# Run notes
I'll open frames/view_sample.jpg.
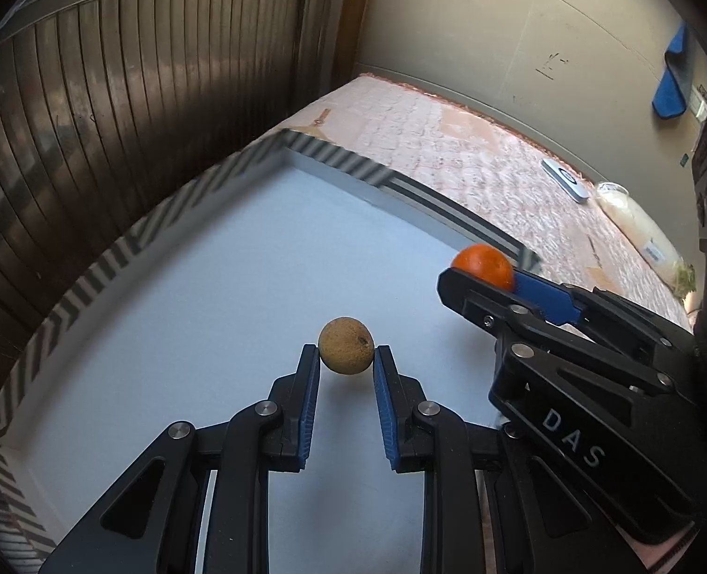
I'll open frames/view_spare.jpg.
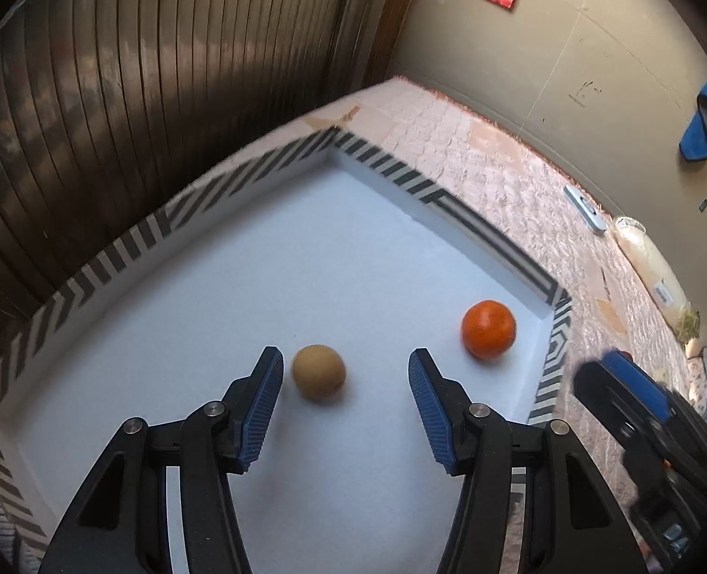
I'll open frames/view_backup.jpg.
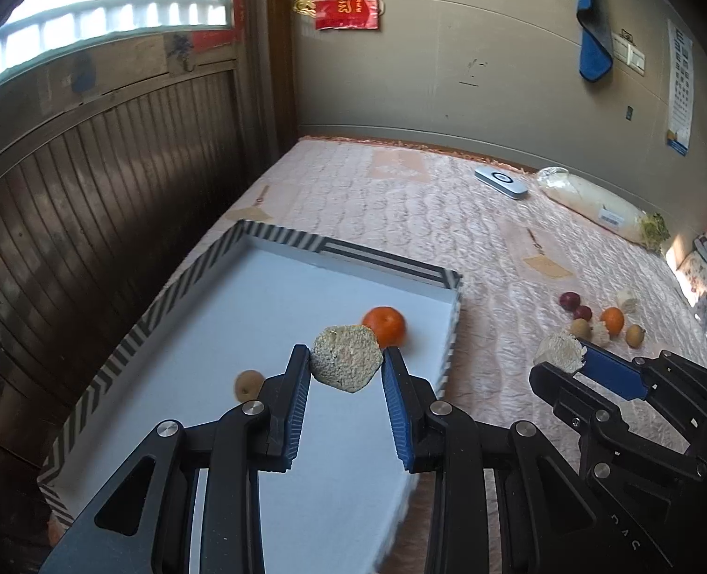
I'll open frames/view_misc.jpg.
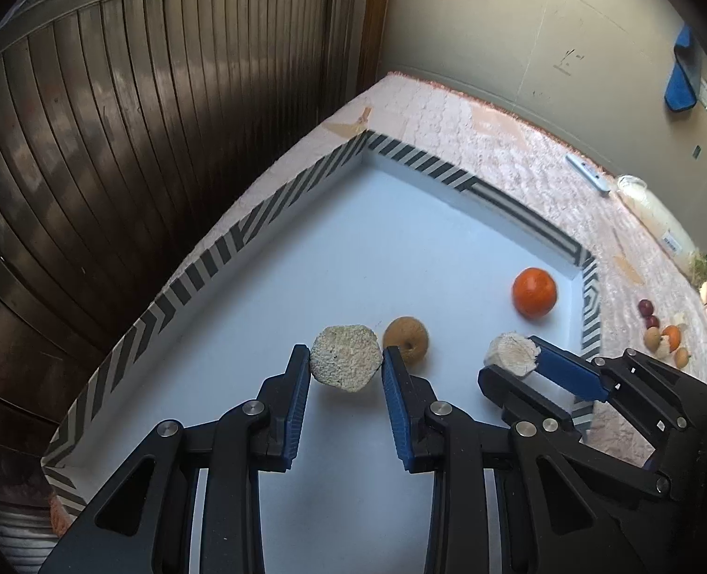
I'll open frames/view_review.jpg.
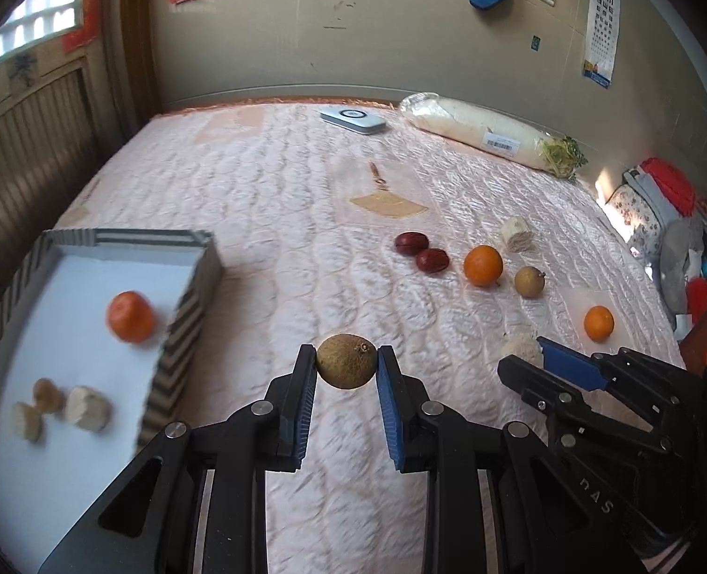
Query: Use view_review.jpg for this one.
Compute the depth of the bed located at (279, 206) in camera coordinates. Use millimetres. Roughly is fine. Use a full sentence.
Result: Relative to the camera, the bed located at (279, 206) sits at a depth of 251 millimetres.
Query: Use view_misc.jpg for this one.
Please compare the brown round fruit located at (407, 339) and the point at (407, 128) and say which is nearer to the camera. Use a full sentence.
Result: Comparing the brown round fruit located at (407, 339) and the point at (407, 128), the smaller distance from the camera belongs to the brown round fruit located at (407, 339).
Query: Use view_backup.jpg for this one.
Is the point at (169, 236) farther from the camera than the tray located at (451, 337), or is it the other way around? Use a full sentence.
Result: Between the point at (169, 236) and the tray located at (451, 337), the greater distance from the camera belongs to the point at (169, 236).
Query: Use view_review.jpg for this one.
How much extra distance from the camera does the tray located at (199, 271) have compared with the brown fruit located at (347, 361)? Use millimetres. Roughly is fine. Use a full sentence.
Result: Taking the brown fruit located at (347, 361) as the reference, the tray located at (199, 271) is farther away by 47 millimetres.
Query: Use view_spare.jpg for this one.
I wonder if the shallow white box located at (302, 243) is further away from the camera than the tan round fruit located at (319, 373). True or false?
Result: True.
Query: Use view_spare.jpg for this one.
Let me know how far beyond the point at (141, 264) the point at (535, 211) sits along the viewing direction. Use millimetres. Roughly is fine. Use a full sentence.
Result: From the camera, the point at (535, 211) is more distant than the point at (141, 264) by 167 millimetres.
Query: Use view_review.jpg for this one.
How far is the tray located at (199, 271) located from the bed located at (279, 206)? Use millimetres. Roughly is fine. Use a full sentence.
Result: The vector from the tray located at (199, 271) to the bed located at (279, 206) has a length of 117 millimetres.
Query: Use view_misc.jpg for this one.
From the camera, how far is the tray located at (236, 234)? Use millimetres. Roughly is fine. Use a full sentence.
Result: The camera sees the tray located at (236, 234) at a depth of 148 millimetres.
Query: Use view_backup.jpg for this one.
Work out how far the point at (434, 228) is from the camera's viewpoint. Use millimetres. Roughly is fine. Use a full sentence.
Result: From where the picture was taken, the point at (434, 228) is about 339 millimetres away.
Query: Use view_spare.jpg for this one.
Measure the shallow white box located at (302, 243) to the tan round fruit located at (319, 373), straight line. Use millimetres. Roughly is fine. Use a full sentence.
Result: A straight line from the shallow white box located at (302, 243) to the tan round fruit located at (319, 373) would be 90 millimetres long.
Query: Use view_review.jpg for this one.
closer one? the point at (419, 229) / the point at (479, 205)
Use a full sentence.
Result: Checking the point at (419, 229) against the point at (479, 205), the one with less depth is the point at (419, 229).
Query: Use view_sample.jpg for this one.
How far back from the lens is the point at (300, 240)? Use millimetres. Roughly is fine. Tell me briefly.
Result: The depth of the point at (300, 240) is 188 millimetres.
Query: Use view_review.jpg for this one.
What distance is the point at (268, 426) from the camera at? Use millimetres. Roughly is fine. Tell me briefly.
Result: The point at (268, 426) sits 74 millimetres from the camera.
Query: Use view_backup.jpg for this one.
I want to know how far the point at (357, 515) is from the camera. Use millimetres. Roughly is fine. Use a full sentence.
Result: Relative to the camera, the point at (357, 515) sits at a depth of 132 millimetres.
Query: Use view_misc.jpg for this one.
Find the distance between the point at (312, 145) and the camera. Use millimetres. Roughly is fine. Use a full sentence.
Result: The distance from the camera to the point at (312, 145) is 264 millimetres.
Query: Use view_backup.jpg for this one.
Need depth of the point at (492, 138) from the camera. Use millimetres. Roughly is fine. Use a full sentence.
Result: Along the camera's viewing axis, the point at (492, 138) is 661 millimetres out.
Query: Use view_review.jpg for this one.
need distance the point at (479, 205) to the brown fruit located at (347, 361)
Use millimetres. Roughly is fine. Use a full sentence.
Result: Going straight from the point at (479, 205) to the brown fruit located at (347, 361) covers 261 millimetres.
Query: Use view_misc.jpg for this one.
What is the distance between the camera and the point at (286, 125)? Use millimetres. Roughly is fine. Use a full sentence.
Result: The distance between the lens and the point at (286, 125) is 438 millimetres.
